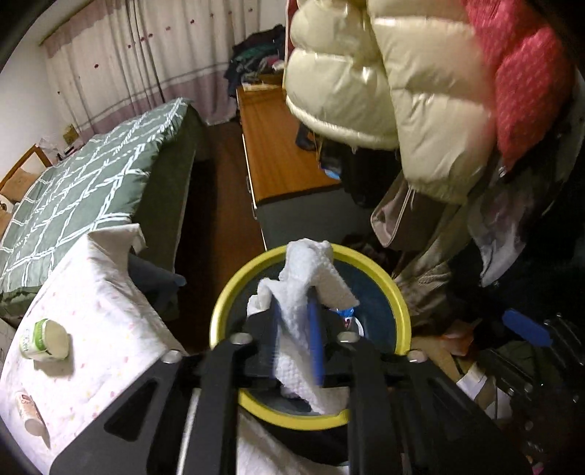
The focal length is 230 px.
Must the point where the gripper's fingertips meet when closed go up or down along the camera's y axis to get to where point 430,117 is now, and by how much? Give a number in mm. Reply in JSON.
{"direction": "up", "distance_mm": 157}

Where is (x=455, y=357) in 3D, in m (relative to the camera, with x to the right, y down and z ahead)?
(0.511, 0.363, 0.488)

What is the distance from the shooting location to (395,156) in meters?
0.284

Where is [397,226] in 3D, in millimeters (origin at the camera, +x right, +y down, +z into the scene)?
(161, -22, 313)

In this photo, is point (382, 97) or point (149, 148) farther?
point (149, 148)

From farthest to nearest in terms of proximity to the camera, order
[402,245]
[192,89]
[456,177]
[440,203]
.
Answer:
[192,89]
[402,245]
[440,203]
[456,177]

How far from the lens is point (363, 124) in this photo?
244 mm

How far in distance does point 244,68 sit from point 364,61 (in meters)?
1.902

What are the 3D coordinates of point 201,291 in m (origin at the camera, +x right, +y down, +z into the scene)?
(-0.467, 0.265, 1.096)

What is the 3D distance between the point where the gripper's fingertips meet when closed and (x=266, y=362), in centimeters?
6.2

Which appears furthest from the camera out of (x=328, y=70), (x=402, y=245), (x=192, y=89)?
(x=192, y=89)

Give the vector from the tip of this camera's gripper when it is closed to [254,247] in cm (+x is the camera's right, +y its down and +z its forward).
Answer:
(-20.5, 0.4, 113.2)

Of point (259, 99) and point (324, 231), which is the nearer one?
point (324, 231)

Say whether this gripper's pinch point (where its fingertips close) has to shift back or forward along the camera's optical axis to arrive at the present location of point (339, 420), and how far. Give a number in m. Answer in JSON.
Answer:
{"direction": "forward", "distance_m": 0.034}

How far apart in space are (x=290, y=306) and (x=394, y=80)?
23.6cm

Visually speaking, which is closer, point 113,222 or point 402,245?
point 402,245

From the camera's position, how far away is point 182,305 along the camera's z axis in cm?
103.7

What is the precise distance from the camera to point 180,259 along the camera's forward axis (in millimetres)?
1225

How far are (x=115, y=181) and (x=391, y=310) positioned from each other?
1021mm

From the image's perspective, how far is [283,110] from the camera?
3.282 ft

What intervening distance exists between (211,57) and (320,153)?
2428mm

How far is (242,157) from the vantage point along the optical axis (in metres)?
1.880

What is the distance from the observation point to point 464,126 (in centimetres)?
14.6

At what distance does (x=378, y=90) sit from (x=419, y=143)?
0.076 m

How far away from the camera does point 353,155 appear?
13.70 inches

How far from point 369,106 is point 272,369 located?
271 mm

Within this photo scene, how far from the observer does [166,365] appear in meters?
0.060
